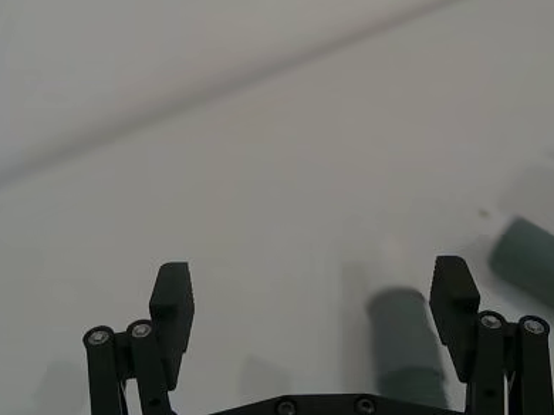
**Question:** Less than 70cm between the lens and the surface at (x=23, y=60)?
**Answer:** yes

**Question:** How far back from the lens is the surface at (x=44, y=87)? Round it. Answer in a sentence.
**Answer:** The camera sees the surface at (x=44, y=87) at a depth of 29cm.

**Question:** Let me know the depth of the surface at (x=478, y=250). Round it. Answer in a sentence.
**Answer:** Measured from the camera, the surface at (x=478, y=250) is 27cm away.

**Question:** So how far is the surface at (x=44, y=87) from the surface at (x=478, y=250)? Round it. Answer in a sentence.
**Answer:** Measured point to point, the surface at (x=44, y=87) and the surface at (x=478, y=250) are 23cm apart.

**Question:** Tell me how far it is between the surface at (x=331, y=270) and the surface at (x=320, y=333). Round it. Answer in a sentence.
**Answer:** The estimated distance from the surface at (x=320, y=333) to the surface at (x=331, y=270) is 3cm.

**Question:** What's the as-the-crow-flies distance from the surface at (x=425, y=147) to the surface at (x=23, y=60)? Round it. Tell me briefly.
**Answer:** Straight-line distance, the surface at (x=425, y=147) to the surface at (x=23, y=60): 22cm.

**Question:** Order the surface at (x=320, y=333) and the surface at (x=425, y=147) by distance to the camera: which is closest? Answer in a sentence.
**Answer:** Of the surface at (x=320, y=333) and the surface at (x=425, y=147), the camera is closer to the surface at (x=320, y=333).

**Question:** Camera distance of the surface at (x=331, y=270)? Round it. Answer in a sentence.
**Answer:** The range from the camera to the surface at (x=331, y=270) is 26cm.

